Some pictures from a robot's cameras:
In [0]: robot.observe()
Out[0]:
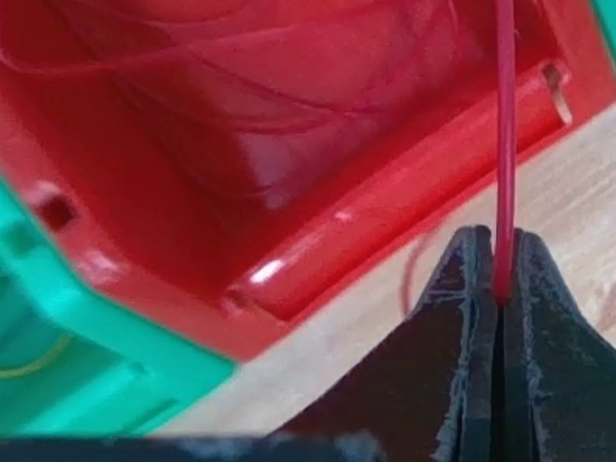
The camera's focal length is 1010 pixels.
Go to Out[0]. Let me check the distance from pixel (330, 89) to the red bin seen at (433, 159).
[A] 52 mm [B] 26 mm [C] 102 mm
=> A
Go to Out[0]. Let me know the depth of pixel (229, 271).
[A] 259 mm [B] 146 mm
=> A
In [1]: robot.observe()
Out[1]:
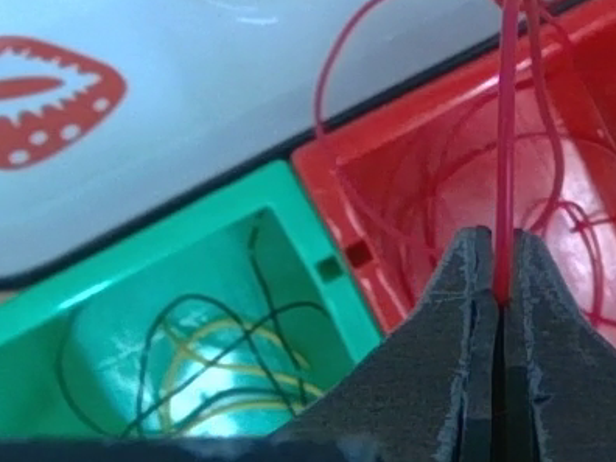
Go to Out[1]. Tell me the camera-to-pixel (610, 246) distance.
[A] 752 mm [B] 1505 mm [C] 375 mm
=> C
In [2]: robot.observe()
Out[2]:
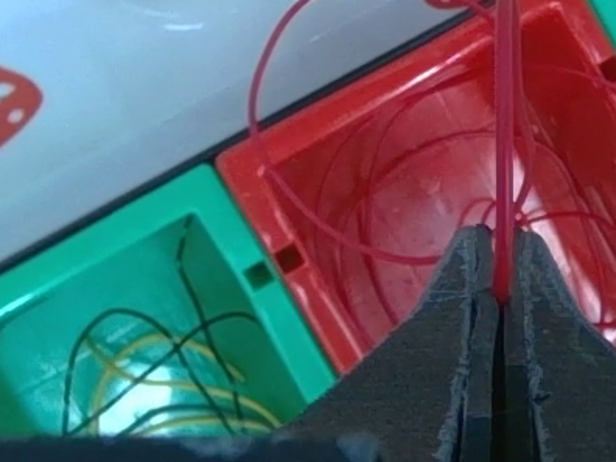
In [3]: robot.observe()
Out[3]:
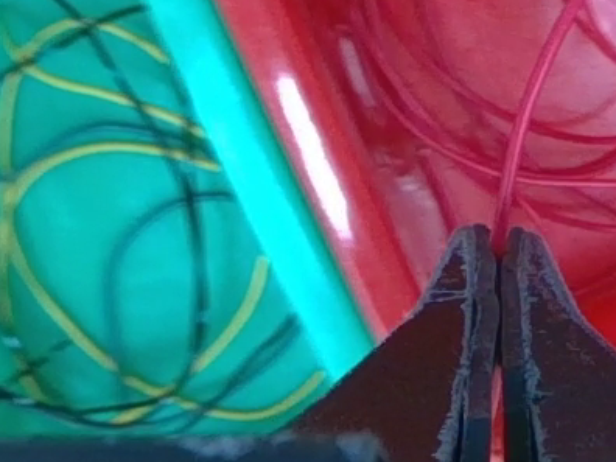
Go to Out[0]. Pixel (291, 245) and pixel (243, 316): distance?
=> 20 mm
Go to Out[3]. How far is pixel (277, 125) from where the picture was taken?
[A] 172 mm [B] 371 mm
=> A
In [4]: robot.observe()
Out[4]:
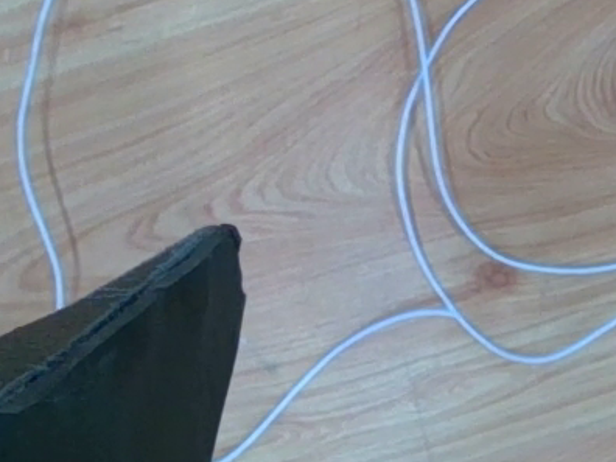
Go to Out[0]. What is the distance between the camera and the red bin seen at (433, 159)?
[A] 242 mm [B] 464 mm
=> A
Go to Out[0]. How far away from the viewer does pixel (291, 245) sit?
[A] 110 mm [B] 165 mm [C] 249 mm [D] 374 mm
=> C
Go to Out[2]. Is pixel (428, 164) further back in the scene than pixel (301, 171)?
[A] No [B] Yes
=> B
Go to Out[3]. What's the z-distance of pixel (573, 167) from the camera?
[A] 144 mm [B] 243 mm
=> B
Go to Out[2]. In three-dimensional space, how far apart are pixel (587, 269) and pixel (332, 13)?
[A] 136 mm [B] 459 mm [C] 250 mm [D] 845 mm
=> A
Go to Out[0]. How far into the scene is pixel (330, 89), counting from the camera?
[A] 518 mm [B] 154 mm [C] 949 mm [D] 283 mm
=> D
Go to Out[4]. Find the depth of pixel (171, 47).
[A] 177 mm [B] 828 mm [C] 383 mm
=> C
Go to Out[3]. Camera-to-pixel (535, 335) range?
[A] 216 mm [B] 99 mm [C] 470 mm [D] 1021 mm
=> B
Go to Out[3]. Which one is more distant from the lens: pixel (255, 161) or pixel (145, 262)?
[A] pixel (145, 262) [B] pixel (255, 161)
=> A
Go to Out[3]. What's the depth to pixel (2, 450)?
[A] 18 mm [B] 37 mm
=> B
